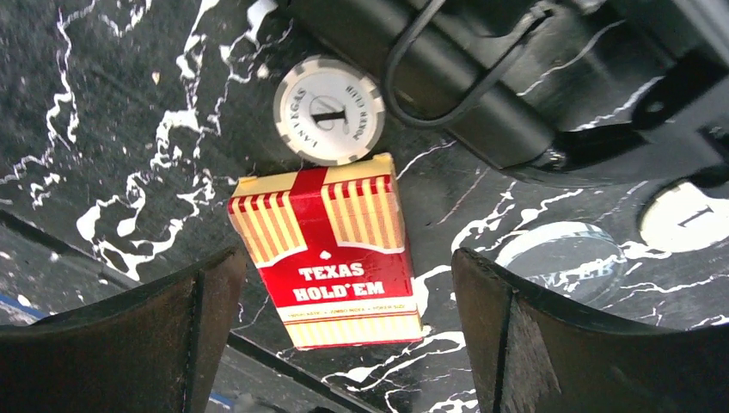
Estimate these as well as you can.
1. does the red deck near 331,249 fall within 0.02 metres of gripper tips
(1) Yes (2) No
1
